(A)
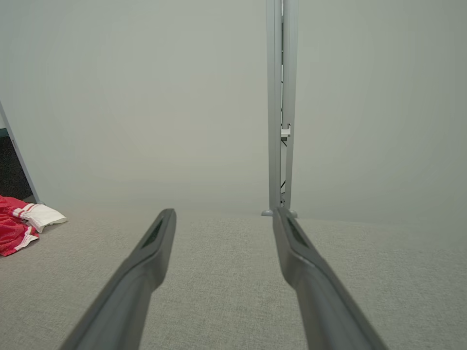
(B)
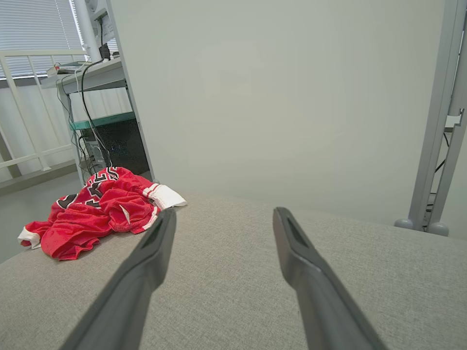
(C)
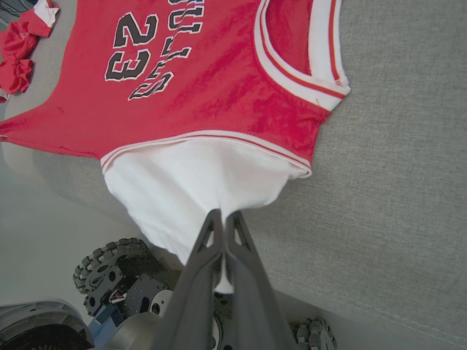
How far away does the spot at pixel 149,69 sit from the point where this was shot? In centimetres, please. Close to 29.0 centimeters.
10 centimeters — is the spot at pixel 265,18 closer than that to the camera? no
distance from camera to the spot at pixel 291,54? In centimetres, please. Around 22.3 centimeters.
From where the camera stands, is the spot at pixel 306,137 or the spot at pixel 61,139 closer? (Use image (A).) The spot at pixel 306,137 is closer to the camera.
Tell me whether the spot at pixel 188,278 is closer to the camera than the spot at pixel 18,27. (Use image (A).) yes
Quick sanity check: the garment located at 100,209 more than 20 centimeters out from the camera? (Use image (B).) yes
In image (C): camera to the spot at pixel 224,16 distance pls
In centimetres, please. About 25.5 centimeters.
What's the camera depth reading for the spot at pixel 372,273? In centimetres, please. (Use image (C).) 17.5 centimeters, roughly.
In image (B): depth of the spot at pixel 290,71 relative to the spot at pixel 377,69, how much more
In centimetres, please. I'd say 10.3 centimeters.
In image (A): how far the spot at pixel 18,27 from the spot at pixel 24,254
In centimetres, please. I'd say 79.4 centimeters.
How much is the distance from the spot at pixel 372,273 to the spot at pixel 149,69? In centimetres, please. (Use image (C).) roughly 30.6 centimeters
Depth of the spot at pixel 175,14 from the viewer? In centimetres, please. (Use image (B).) Roughly 77.6 centimeters from the viewpoint.
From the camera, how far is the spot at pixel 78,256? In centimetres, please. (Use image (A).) Depth: 36.0 centimeters.
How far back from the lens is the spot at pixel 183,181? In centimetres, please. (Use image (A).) 80.0 centimeters, roughly.
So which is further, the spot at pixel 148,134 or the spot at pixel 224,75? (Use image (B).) The spot at pixel 148,134 sits farther back.
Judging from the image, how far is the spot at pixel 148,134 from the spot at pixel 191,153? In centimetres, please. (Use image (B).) Straight line: 25.3 centimeters.
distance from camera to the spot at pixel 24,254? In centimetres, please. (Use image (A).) Close to 37.2 centimeters.
